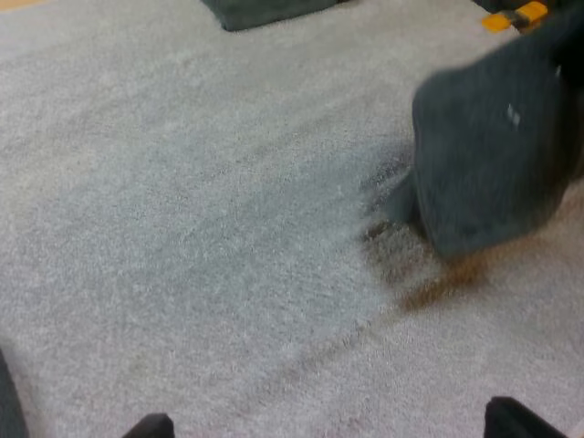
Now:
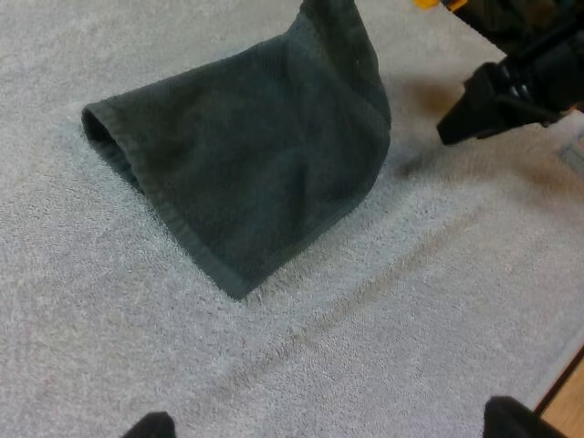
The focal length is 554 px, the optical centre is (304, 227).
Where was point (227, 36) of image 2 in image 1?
[300, 57]
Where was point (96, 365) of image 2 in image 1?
[174, 332]
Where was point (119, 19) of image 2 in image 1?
[206, 46]
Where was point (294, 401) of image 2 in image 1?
[350, 377]
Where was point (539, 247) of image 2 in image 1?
out of view
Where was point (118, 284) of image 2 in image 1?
[195, 265]
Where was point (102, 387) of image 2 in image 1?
[178, 351]
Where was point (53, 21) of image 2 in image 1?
[151, 49]
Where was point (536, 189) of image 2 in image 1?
out of view
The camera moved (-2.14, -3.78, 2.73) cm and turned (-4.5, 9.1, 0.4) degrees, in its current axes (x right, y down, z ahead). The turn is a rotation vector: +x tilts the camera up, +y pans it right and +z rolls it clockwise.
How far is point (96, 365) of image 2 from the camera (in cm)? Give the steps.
Same point in image 1: (174, 332)
Lens distortion: small
Corrected for the turn = (174, 332) rotated by (4.5, -9.1, -0.4) degrees = (80, 293)
Shift in y = 293 - 365 = -72 px
Pixels from centre = 293 - 227 = 66 px
Depth = (focal length * move down - pixels from centre * move ahead) / shift = (554 * (-3.78) - 66 * 2.73) / (-72) = (-2094.12 - 180.18) / (-72) = -2274.3 / (-72) = 31.6 cm
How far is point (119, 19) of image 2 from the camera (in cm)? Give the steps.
Same point in image 1: (206, 46)
Lens distortion: small
Corrected for the turn = (206, 46) rotated by (4.5, -9.1, -0.4) degrees = (106, -12)
Shift in y = -12 - 19 = -31 px
Pixels from centre = -12 - 227 = -239 px
Depth = (focal length * move down - pixels from centre * move ahead) / shift = (554 * (-3.78) - (-239) * 2.73) / (-31) = (-2094.12 - (-652.47)) / (-31) = -1441.65 / (-31) = 46.5 cm
